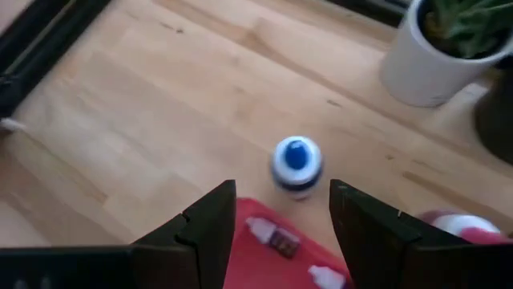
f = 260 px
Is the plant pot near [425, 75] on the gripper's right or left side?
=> Right, that's it.
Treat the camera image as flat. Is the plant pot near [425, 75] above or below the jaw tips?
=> In the camera image, the plant pot near [425, 75] is above the jaw tips.
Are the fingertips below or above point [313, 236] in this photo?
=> The fingertips appear above point [313, 236] in the photo.
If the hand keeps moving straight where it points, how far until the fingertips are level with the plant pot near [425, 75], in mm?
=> About 114mm.
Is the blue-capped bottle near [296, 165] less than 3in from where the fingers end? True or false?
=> True.
